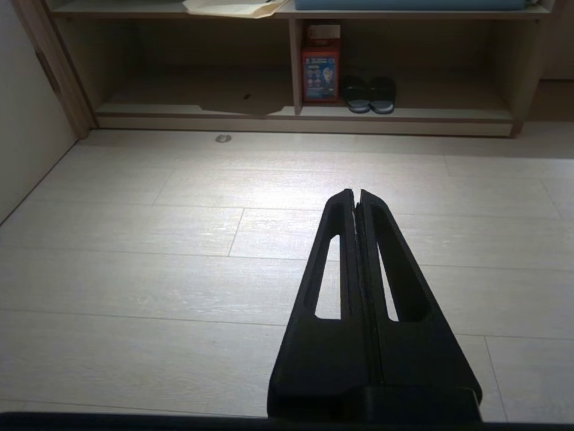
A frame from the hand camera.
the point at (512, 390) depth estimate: 70 cm
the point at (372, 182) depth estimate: 123 cm
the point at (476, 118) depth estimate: 137 cm
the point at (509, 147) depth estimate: 133 cm
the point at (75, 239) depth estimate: 114 cm
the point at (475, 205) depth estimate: 112 cm
